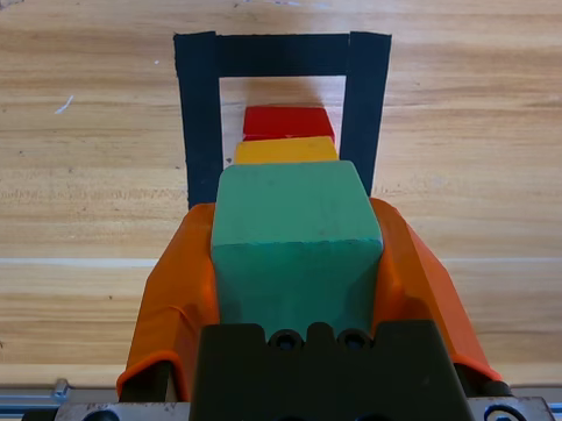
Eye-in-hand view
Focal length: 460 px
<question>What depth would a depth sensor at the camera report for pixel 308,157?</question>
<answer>Around 15.3 cm.</answer>
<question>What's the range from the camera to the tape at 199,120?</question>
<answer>Close to 23.2 cm.</answer>
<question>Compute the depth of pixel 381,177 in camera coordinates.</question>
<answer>It's about 25.3 cm away.</answer>
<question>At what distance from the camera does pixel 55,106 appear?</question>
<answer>Close to 22.5 cm.</answer>
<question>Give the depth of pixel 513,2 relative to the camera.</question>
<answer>21.0 cm.</answer>
